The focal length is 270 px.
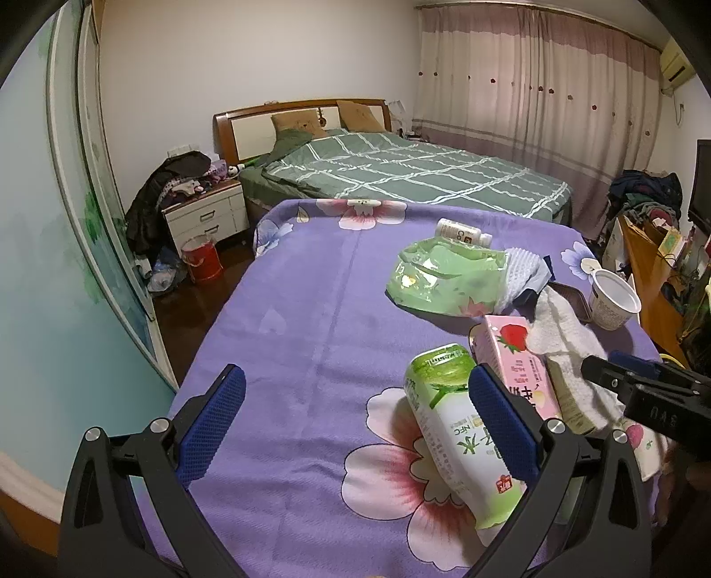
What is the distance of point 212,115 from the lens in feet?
5.25

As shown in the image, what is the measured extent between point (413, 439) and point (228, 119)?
2311 millimetres

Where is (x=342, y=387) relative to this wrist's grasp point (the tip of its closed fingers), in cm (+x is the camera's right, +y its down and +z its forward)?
(-0.9, 4.8, 9.8)

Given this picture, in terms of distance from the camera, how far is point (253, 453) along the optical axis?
0.581ft

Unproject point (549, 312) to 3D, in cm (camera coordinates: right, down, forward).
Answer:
(18.7, 1.9, 21.2)

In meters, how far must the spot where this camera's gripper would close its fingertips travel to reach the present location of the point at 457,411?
0.08

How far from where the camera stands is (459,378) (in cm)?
16.9

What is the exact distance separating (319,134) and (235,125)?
0.71 metres

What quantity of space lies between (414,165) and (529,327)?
5.480 feet

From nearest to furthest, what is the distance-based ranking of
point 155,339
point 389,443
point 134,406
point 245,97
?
point 389,443 → point 134,406 → point 155,339 → point 245,97

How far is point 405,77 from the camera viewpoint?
2563mm

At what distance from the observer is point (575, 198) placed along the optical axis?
2011 millimetres

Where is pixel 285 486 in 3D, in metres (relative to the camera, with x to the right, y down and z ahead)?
(-0.049, 0.140, 0.158)

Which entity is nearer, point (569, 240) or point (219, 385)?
point (219, 385)

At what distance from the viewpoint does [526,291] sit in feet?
0.93

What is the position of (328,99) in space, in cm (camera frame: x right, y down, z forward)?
(-24.4, -188.9, 217.3)

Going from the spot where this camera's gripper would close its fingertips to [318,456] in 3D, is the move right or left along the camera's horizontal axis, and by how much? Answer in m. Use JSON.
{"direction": "left", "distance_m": 0.026}

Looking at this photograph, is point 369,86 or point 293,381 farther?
point 369,86

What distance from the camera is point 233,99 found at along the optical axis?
163.8cm

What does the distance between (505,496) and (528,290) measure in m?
0.24

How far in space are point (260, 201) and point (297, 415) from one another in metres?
1.70

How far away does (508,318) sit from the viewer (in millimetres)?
232

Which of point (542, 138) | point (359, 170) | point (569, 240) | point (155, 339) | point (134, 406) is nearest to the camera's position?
point (569, 240)

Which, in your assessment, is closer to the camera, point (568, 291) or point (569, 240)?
point (568, 291)

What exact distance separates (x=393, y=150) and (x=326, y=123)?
2.427 ft

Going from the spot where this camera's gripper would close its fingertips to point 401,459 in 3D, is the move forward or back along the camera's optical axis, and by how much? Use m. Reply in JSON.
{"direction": "forward", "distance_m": 0.043}

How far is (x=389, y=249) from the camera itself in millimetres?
412
